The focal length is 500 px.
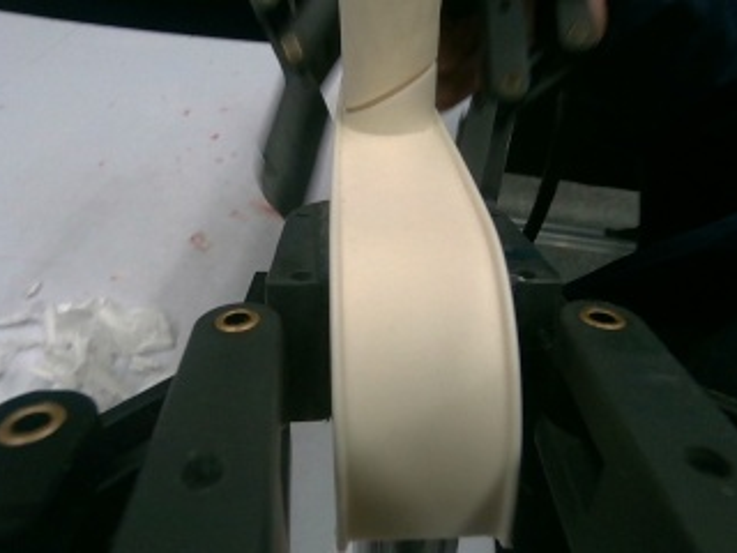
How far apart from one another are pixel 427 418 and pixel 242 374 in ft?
0.088

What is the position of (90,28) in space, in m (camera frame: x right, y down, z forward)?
(-0.247, -0.221, 0.441)

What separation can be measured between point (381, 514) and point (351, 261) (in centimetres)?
3.9

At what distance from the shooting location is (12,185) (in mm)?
291

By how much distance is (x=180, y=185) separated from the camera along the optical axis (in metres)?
0.303

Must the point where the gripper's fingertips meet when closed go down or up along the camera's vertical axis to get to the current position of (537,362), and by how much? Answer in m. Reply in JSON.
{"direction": "down", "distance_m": 0.018}

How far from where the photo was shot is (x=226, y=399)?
60 mm

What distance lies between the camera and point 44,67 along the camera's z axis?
38.9cm

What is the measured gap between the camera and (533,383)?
3.16 inches

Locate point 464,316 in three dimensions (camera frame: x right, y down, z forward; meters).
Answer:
(0.014, 0.006, 0.076)

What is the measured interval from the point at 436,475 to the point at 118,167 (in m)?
0.307

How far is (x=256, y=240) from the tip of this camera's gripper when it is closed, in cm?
18.1

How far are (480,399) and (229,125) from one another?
12.88 inches

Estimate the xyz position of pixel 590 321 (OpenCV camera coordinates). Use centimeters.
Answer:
(3.4, 0.7, 7.6)

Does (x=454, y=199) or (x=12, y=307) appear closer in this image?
(x=454, y=199)

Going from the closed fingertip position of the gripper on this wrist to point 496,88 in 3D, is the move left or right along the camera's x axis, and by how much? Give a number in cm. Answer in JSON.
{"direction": "right", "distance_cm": 3.0}

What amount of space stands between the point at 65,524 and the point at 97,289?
8.48 inches

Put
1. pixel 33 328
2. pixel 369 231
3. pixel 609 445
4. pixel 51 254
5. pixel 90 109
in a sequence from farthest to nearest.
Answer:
pixel 90 109 → pixel 51 254 → pixel 33 328 → pixel 369 231 → pixel 609 445

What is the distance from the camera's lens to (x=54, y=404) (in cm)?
6.4

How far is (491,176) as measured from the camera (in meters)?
0.144

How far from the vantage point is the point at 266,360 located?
6.8 centimetres

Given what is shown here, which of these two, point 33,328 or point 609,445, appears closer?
point 609,445

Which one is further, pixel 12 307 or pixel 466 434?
pixel 12 307

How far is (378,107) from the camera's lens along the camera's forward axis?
105 mm

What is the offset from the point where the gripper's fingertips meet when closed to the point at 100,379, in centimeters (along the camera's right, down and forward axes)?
(-11.8, 4.8, 10.3)

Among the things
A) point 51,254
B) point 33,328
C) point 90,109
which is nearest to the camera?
point 33,328
